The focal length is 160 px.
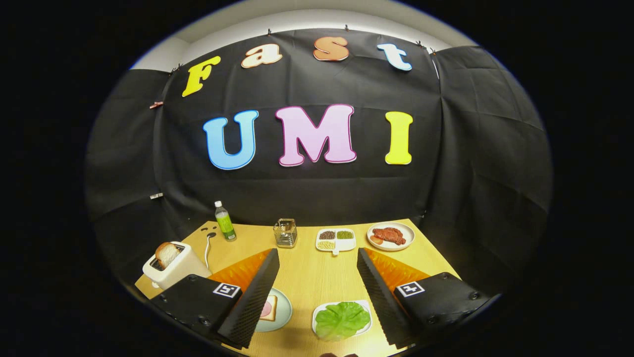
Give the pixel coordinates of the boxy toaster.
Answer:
(175, 267)

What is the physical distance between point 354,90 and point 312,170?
1.634 ft

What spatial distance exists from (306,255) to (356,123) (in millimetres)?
677

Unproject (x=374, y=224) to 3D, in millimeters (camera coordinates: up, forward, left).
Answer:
(-199, 669, -234)

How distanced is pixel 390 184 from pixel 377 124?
1.147 ft

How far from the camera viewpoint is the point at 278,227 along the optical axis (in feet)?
2.01

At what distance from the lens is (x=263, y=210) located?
31.66 inches

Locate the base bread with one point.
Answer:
(269, 309)

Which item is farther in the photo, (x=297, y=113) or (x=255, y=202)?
(x=255, y=202)

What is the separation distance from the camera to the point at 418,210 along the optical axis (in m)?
0.83

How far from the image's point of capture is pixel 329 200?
0.79 meters

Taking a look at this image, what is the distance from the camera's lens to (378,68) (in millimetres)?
599

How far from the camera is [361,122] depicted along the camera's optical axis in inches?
27.21

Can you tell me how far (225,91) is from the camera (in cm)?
61.6

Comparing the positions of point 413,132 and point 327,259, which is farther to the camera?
point 413,132

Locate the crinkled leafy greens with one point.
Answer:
(342,320)

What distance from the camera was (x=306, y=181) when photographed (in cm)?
76.6

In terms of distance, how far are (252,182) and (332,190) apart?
15.70 inches

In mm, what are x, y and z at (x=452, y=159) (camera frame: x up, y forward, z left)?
(166, 677, -734)

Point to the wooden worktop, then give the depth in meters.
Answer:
(312,277), 0.427 meters

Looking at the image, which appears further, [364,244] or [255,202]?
[255,202]
